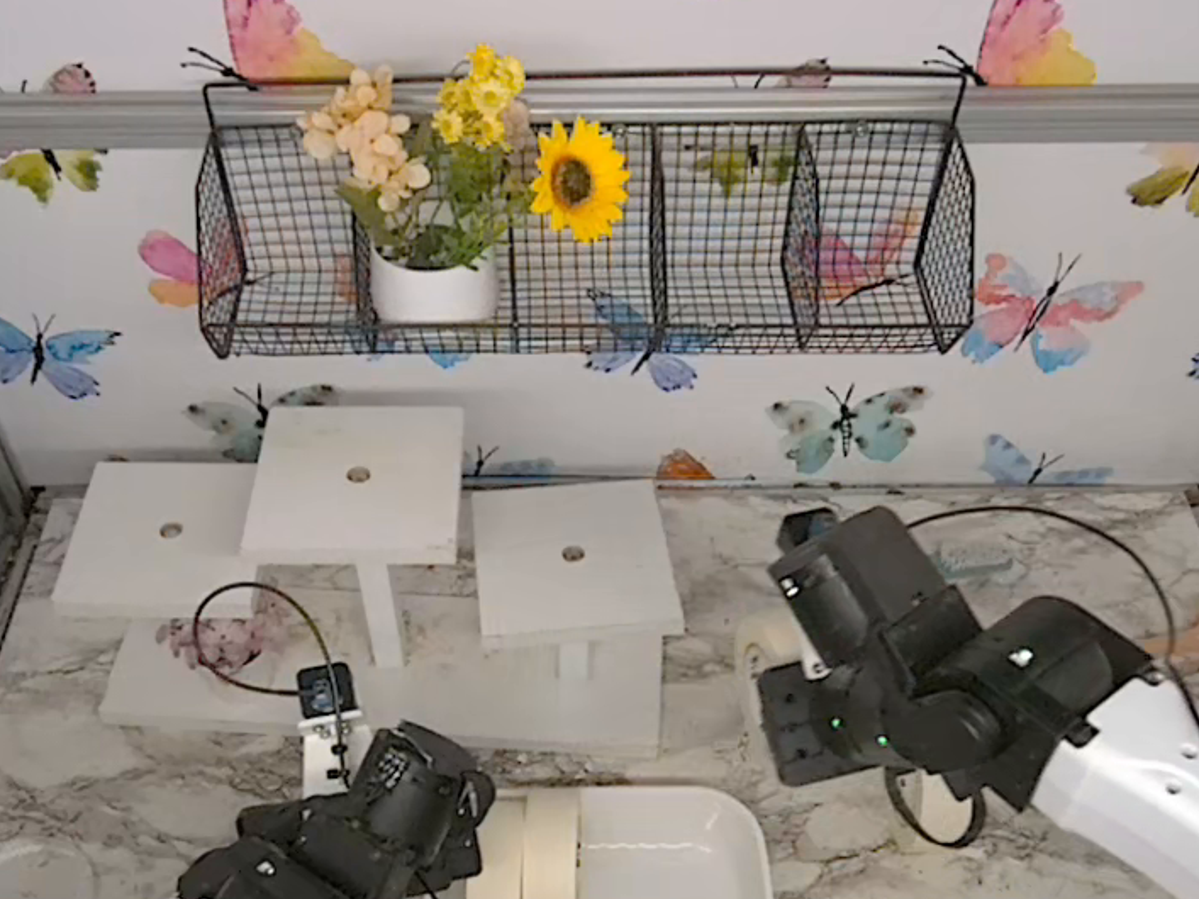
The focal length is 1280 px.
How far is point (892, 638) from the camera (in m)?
0.580
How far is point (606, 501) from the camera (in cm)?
101.3
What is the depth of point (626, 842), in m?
0.992
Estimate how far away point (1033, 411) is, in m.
1.187
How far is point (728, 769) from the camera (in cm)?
104.3
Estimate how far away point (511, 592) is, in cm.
94.3
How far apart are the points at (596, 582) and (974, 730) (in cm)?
45.4
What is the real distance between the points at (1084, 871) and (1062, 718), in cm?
53.3
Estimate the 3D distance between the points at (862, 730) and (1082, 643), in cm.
12.4
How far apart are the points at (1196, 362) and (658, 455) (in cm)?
49.4
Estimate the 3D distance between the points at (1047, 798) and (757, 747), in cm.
52.8
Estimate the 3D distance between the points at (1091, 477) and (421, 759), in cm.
89.1
